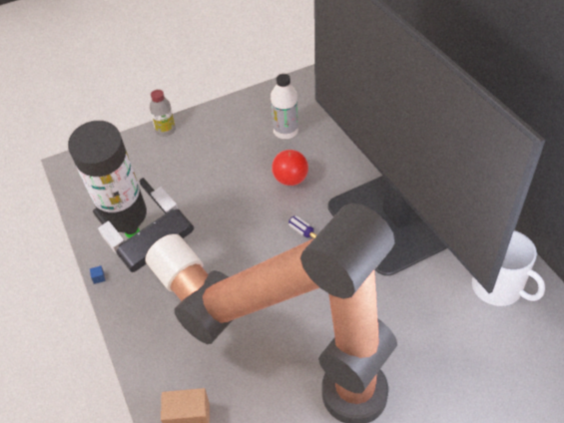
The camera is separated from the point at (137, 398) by 1174 millimetres.
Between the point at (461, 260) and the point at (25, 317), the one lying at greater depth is the point at (25, 317).
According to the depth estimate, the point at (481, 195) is 1039 millimetres from the camera.
